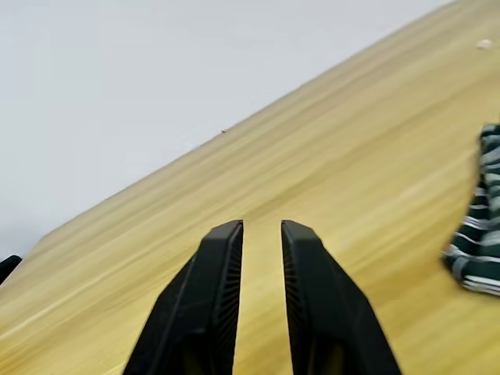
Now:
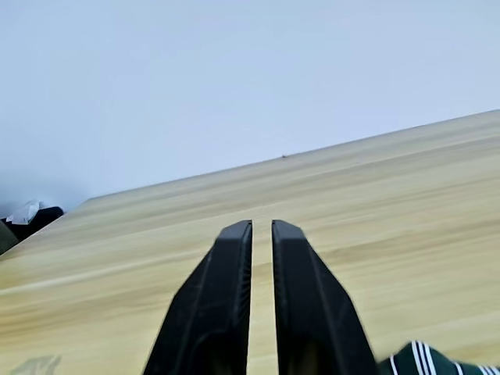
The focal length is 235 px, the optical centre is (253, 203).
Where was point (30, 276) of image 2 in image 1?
[6, 324]
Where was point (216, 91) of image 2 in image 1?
[129, 86]
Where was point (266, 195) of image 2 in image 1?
[210, 173]
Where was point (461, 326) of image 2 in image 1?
[371, 218]
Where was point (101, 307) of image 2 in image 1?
[79, 322]
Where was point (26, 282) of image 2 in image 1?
[5, 330]
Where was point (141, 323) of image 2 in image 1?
[117, 320]
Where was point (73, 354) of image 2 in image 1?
[64, 367]
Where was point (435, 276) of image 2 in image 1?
[350, 189]
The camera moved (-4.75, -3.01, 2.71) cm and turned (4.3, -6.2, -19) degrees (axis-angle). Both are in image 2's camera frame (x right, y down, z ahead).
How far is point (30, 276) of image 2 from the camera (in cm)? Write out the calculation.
Match in image 1: (6, 324)
Lens distortion: too large to triangulate
Depth ≈ 41.4 cm
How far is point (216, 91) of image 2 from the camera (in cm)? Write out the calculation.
Match in image 1: (129, 86)
Lens distortion: small
Corrected for the turn = (129, 86) rotated by (-4.3, 6.2, 19) degrees = (201, 84)
Shift in x = 201 - 216 = -15 px
Pixels from centre = 201 - 253 = -52 px
Depth = (focal length × move right - pixels from centre × move ahead) / shift = (235 × (-4.75) - (-52) × 2.71) / (-15) = (-1116.25 - (-140.92)) / (-15) = -975.33 / (-15) = 65.0 cm
